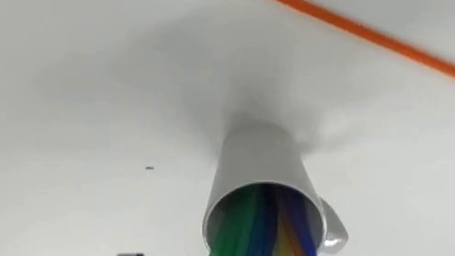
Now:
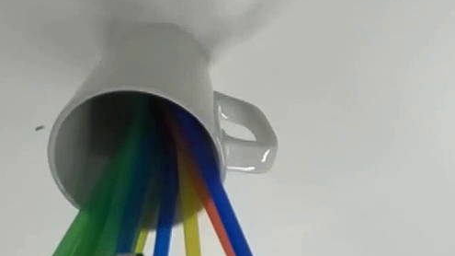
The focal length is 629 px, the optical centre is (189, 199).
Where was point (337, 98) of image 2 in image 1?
[370, 208]
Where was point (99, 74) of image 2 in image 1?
[252, 161]
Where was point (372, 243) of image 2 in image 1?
out of view
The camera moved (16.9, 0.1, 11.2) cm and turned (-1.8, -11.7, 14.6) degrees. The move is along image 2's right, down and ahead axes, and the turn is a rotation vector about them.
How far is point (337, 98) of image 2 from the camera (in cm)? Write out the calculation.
Match in image 1: (370, 208)
Lens distortion: small
With the camera's turn undone = (370, 208) rotated by (1.8, 11.7, -14.6) degrees = (512, 121)
Disparity in x = 512 - 337 = 175 px
Pixels from centre = 512 - 189 = 323 px
Depth = (focal length * move right - pixels from centre * move ahead) / disparity = (629 * 16.9 - 323 * 11.2) / 175 = (10630.1 - 3617.6) / 175 = 7012.5 / 175 = 40.1 cm
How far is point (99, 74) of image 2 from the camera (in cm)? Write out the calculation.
Match in image 1: (252, 161)
Lens distortion: small
With the camera's turn undone = (252, 161) rotated by (1.8, 11.7, -14.6) degrees = (370, 107)
Disparity in x = 370 - 99 = 271 px
Pixels from centre = 370 - 189 = 181 px
Depth = (focal length * move right - pixels from centre * move ahead) / disparity = (629 * 16.9 - 181 * 11.2) / 271 = (10630.1 - 2027.2) / 271 = 8602.9 / 271 = 31.7 cm
